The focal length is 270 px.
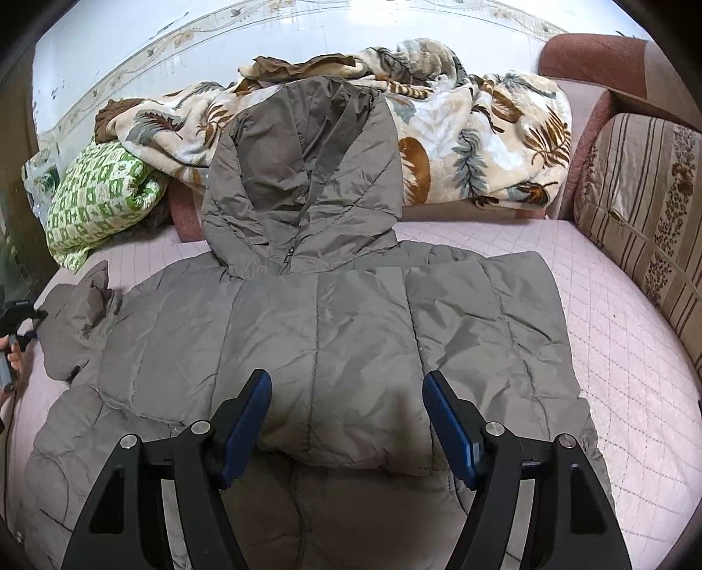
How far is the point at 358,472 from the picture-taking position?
131 millimetres

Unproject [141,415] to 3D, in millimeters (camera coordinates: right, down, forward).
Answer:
(-142, 78, 134)

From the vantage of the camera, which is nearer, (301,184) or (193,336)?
(193,336)

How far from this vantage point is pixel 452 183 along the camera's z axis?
1.169ft

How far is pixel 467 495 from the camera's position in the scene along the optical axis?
0.111 metres

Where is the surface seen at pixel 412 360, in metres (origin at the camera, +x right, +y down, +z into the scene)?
(0.041, 0.037, 0.165)

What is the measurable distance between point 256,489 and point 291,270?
21.4 cm

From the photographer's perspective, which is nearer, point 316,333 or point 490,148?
point 316,333

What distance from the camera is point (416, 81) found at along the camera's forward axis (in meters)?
0.423

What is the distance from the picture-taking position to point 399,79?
41.5cm

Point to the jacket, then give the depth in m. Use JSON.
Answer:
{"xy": [351, 329], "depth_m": 0.187}

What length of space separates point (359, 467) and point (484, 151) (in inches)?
18.02

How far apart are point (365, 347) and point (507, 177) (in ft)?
1.232

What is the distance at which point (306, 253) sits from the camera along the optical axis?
289mm

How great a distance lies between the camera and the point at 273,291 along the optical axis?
9.02 inches

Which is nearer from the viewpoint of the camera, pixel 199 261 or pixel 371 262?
pixel 371 262

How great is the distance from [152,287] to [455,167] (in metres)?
0.459

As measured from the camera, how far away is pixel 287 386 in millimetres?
156
